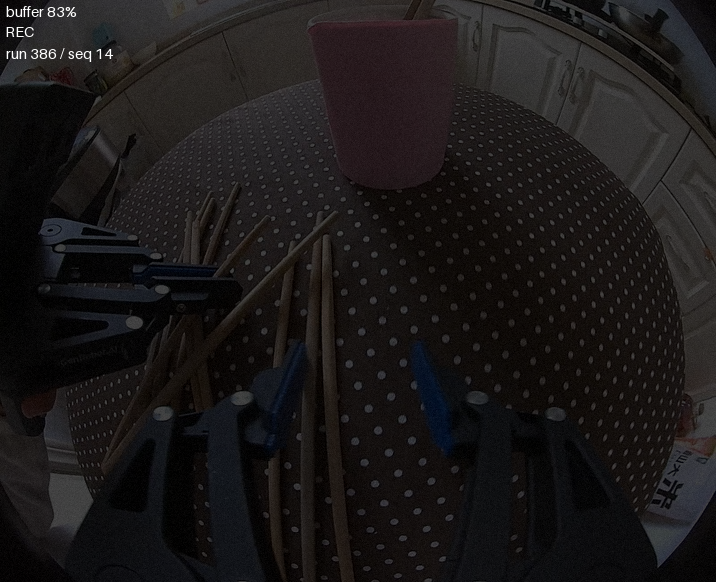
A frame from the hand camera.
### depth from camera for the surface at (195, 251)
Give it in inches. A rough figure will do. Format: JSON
{"answer_in": 7}

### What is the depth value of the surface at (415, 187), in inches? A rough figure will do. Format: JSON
{"answer_in": 8}

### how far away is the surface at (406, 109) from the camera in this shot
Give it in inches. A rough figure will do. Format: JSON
{"answer_in": 5}

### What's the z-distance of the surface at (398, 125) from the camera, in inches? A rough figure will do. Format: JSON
{"answer_in": 6}

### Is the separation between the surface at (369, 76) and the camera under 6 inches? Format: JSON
{"answer": true}

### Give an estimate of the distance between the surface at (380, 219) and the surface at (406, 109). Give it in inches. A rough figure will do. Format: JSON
{"answer_in": 3}

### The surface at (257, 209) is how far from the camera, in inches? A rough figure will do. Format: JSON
{"answer_in": 8}

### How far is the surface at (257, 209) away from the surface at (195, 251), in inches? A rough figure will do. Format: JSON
{"answer_in": 2}

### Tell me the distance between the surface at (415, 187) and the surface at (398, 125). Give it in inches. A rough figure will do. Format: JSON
{"answer_in": 2}

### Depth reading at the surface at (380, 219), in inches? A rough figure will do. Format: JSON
{"answer_in": 7}

